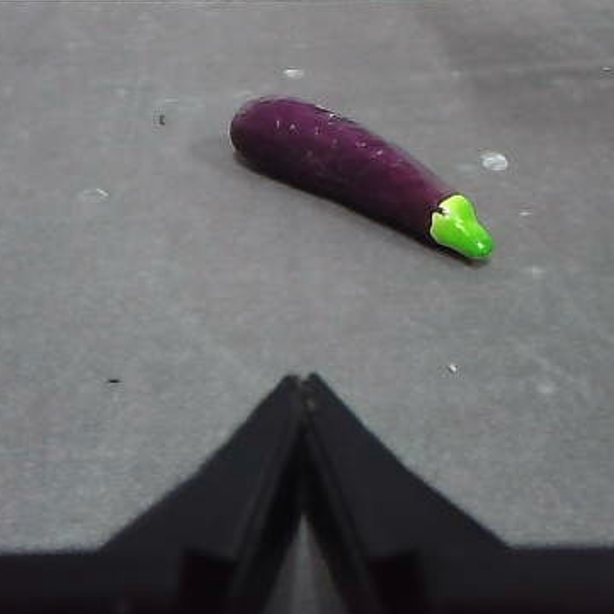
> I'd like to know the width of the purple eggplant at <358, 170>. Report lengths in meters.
0.040
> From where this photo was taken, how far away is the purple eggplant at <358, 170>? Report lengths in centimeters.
39.4
